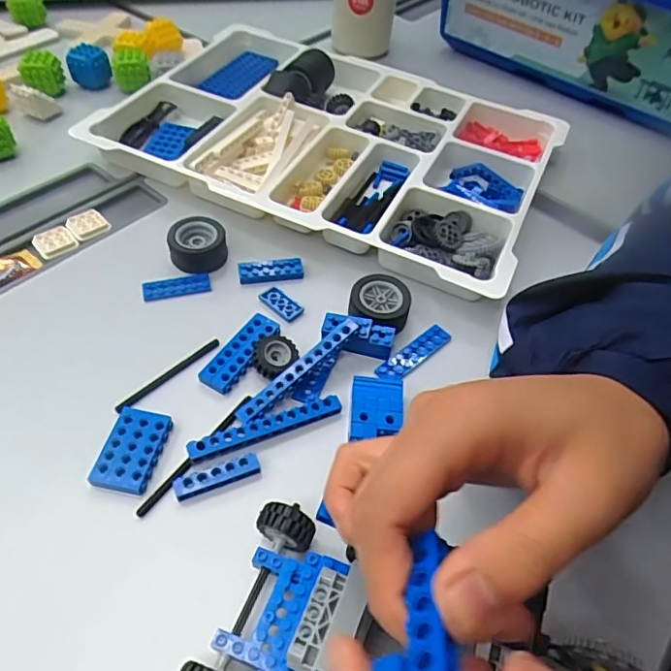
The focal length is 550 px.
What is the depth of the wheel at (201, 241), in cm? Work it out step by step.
Endpoints: (166, 243), (226, 243)
True size: about 4.6 cm
Size in pixels = 226 - 166 = 60 px
Depth = focal length * true size / size in pixels = 550 * 4.6 / 60 = 42.2 cm
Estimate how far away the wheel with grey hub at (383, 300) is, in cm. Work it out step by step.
Endpoints: (351, 289), (409, 312)
True size: about 4.4 cm
Size in pixels = sqrt((409 - 351)^2 + (312 - 289)^2) = 62 px
Depth = focal length * true size / size in pixels = 550 * 4.4 / 62 = 39.0 cm
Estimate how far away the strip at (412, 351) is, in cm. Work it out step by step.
Endpoints: (381, 377), (444, 329)
True size: about 5.5 cm
Size in pixels = sqrt((444 - 381)^2 + (377 - 329)^2) = 79 px
Depth = focal length * true size / size in pixels = 550 * 5.5 / 79 = 38.3 cm
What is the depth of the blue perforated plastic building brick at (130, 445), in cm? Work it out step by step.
Endpoints: (148, 411), (113, 490)
True size: about 5.0 cm
Size in pixels = sqrt((148 - 113)^2 + (490 - 411)^2) = 86 px
Depth = focal length * true size / size in pixels = 550 * 5.0 / 86 = 32.0 cm
